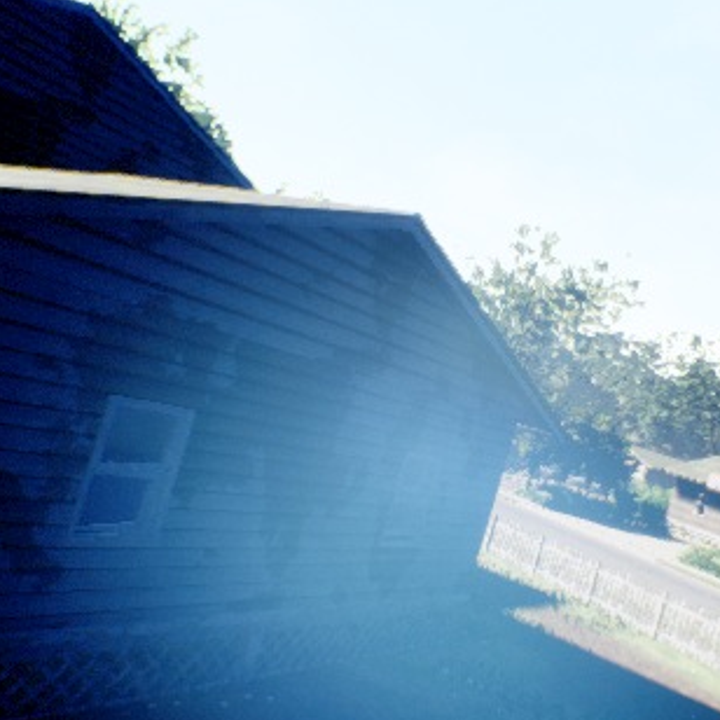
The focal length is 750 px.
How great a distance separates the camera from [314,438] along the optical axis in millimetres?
10407

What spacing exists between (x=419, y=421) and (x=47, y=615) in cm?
578

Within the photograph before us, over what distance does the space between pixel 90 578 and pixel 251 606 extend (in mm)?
2393

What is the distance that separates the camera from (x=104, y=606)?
8663 mm

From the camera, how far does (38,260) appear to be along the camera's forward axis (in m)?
7.54

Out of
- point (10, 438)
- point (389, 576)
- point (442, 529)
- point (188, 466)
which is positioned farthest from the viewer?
point (442, 529)

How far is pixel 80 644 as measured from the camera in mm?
8666

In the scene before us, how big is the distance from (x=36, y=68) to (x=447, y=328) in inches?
423

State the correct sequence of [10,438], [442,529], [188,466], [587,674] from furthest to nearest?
[587,674] → [442,529] → [188,466] → [10,438]

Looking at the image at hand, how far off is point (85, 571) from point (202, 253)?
3574 millimetres

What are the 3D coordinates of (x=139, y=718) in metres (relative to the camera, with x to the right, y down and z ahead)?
(-2.40, 4.07, 8.85)

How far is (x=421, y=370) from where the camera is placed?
38.7 ft

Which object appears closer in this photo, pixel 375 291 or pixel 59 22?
pixel 375 291

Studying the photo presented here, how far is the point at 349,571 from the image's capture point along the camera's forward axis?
37.6 ft

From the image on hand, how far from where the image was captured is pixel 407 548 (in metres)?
12.4

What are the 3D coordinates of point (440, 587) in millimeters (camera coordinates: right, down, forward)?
(1517, 4176, 13388)

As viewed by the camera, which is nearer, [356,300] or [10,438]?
[10,438]

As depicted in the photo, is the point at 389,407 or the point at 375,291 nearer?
the point at 375,291

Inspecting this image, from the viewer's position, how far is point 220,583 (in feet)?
32.0

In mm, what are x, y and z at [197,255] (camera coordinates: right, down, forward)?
(-1657, -1092, 8655)

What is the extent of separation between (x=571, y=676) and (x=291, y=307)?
922 centimetres

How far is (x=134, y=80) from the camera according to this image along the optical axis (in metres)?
18.6

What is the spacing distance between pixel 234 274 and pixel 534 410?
726 cm
